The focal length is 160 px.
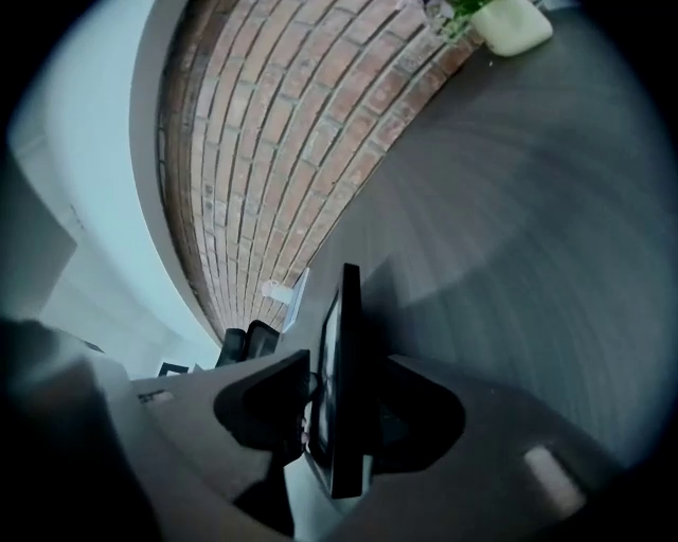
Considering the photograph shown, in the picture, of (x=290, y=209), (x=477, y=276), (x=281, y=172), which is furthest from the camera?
(x=290, y=209)

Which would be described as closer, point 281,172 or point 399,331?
point 399,331

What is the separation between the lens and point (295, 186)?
0.414 meters

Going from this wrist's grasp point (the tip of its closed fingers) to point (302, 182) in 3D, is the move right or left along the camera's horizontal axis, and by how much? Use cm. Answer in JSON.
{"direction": "left", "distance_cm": 9.6}

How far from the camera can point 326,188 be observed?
41.2 cm

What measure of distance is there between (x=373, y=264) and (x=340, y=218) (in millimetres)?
313

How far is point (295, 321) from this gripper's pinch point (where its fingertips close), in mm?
369

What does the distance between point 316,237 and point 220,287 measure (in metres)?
0.810

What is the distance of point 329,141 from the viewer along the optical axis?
1.047ft

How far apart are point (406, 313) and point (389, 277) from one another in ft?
0.150

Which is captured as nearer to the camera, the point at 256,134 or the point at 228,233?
the point at 256,134

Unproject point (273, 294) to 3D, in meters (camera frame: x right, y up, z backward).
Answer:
(-0.279, -0.101, -0.643)

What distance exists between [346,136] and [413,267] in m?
0.362

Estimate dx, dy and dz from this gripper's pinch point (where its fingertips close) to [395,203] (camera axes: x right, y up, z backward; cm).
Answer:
(8.2, 14.3, -9.2)

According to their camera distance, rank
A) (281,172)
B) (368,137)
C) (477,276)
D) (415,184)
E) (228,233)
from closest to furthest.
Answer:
(477,276)
(415,184)
(368,137)
(281,172)
(228,233)

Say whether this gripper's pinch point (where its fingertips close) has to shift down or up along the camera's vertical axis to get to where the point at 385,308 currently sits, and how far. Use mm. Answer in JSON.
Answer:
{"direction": "up", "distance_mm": 19}

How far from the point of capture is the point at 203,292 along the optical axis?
1003 mm

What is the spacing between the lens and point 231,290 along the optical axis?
91.0 centimetres

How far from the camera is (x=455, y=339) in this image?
0.239ft

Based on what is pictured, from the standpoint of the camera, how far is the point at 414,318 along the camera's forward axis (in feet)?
0.345

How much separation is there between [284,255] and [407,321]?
0.593m

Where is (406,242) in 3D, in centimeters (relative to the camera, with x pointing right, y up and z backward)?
(6.5, 2.8, -14.9)

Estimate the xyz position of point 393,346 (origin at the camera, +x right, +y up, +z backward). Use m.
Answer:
(0.040, -0.057, -0.111)

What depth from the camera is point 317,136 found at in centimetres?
31.1

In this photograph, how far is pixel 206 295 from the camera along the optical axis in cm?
104.3

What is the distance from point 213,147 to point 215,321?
6.110 feet

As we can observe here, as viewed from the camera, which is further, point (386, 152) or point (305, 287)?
point (305, 287)
